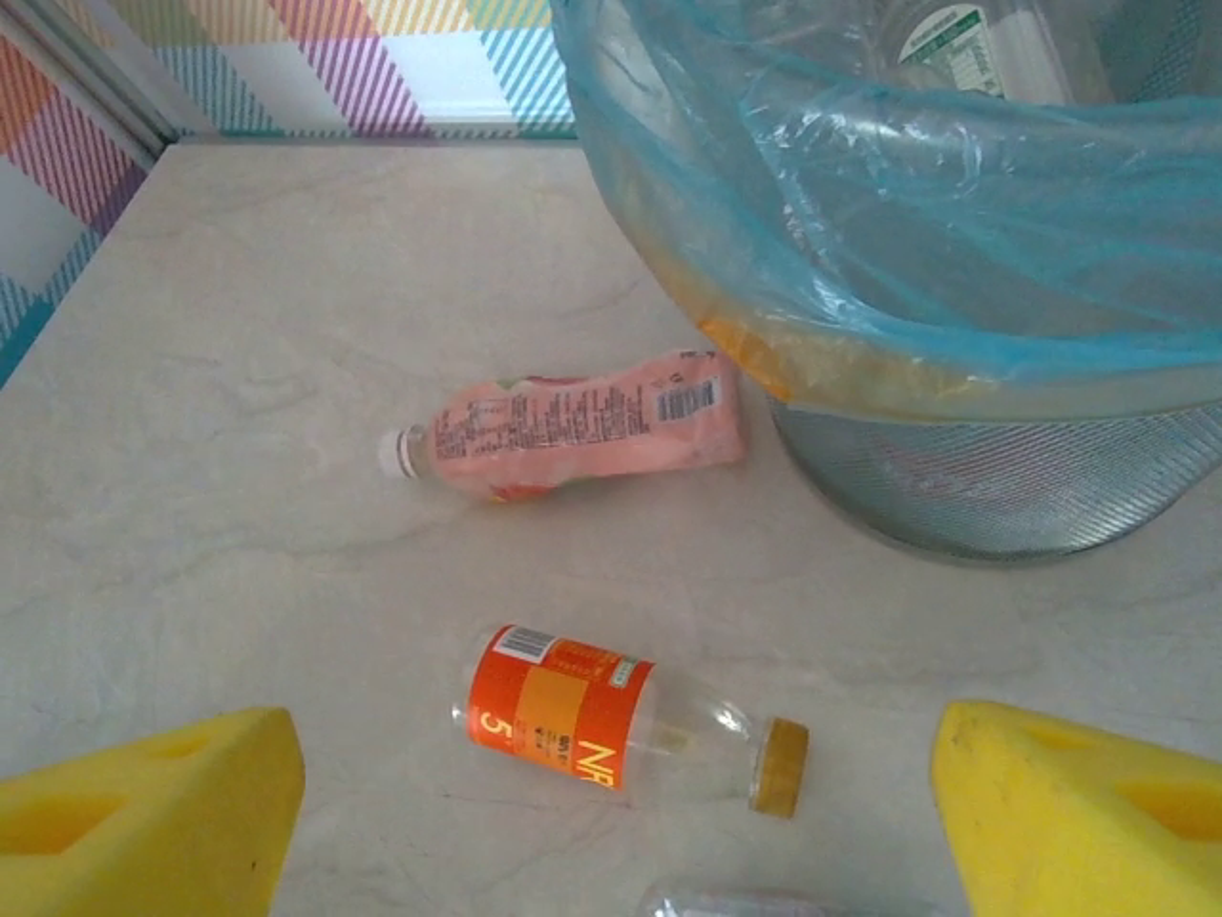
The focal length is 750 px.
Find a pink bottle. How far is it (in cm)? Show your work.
Position in the image: (575, 430)
Opposite edges: (552, 377), (569, 481)
Span in the image = √((569 - 552)² + (481 - 377)²) = 105 px
Physical span ≈ 5.7 cm
Distance = focal length × physical span / span in the image = 750 × 5.7 / 105 = 40.7 cm
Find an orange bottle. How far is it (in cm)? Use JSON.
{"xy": [594, 717], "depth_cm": 32.3}
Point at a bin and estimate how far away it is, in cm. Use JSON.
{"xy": [993, 488], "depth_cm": 27.5}
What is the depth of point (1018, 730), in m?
0.079
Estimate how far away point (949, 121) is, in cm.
12.9
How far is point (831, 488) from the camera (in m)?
0.378
